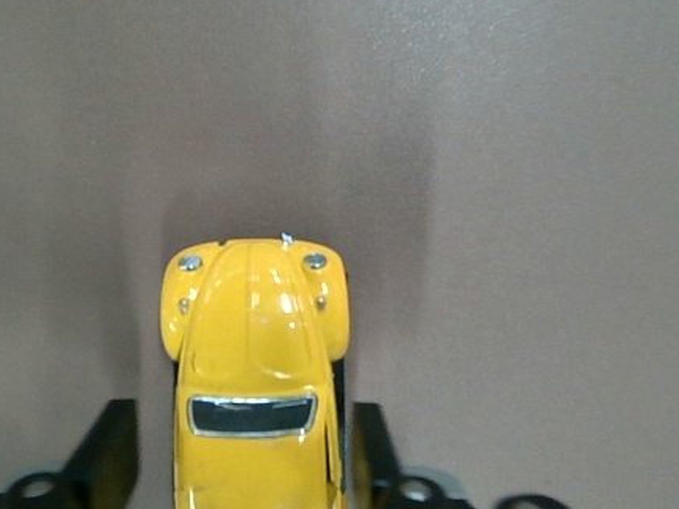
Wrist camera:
In the depth comparison of point (341, 340) and point (629, 380), the closer one is point (341, 340).
The camera's distance to point (185, 342) comes out to 14 centimetres.
Point (254, 92) sits 16 centimetres from the camera.
From the look of it, point (247, 351) is 14 centimetres from the camera.
Along the camera's viewing axis, point (587, 388) is 18 centimetres out.
Point (345, 375) appears at a camera distance of 17 centimetres.
Point (254, 92) and point (341, 340) are 7 centimetres apart.
